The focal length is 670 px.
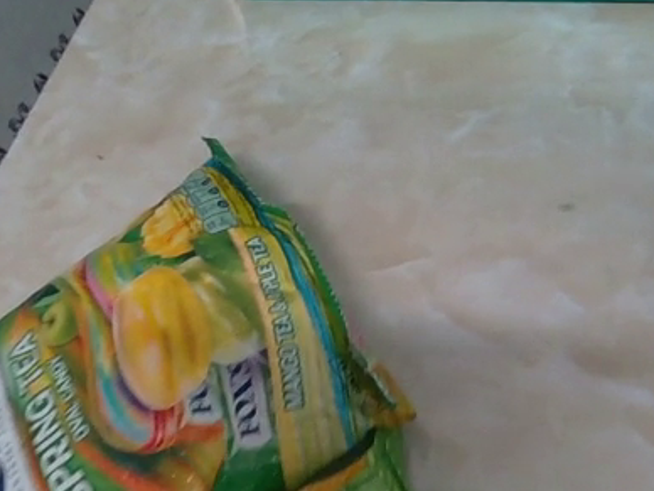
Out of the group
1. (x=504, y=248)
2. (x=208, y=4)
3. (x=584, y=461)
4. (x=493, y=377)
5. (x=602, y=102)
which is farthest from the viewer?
(x=208, y=4)

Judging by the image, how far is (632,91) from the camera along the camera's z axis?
240mm

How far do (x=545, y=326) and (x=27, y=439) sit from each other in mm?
166

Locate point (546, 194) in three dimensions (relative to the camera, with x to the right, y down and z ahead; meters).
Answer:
(0.075, -0.017, 0.227)

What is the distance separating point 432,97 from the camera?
0.27 meters

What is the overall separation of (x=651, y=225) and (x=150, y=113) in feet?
0.73

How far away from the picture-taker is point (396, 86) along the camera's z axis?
27.8cm

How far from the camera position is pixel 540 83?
255 millimetres

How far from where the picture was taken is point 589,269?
207 mm

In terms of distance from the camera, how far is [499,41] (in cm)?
27.4

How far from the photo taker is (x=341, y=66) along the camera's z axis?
296 millimetres

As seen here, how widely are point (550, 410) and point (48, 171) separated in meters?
0.25

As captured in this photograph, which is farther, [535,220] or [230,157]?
[230,157]

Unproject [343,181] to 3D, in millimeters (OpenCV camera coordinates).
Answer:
(6, -24, 259)

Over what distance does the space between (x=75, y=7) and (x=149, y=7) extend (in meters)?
0.12

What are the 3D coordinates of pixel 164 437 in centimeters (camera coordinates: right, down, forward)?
(-4.8, 5.6, 19.0)

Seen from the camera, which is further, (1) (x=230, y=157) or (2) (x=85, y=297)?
(1) (x=230, y=157)

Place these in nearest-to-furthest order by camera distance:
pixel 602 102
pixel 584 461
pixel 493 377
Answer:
pixel 584 461
pixel 493 377
pixel 602 102

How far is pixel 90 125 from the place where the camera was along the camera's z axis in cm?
32.9

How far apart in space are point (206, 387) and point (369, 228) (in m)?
0.09

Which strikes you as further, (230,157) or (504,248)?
(230,157)

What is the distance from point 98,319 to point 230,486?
7.7 cm

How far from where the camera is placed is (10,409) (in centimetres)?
21.5
